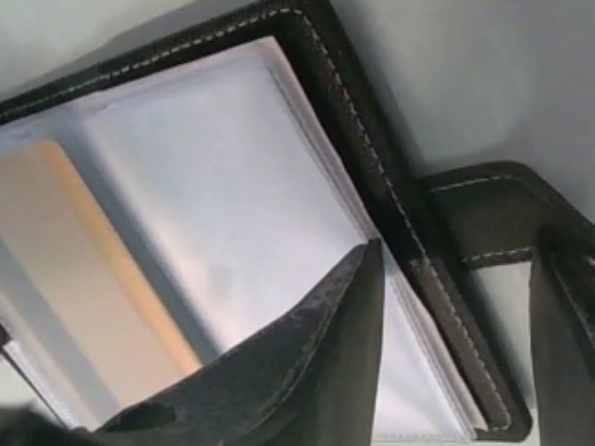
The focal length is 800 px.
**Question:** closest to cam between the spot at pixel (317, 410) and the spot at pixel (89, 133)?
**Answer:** The spot at pixel (317, 410)

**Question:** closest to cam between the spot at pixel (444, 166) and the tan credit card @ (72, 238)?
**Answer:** The spot at pixel (444, 166)

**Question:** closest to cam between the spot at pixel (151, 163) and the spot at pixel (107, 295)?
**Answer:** The spot at pixel (151, 163)

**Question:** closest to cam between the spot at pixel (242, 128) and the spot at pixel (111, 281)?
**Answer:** The spot at pixel (242, 128)

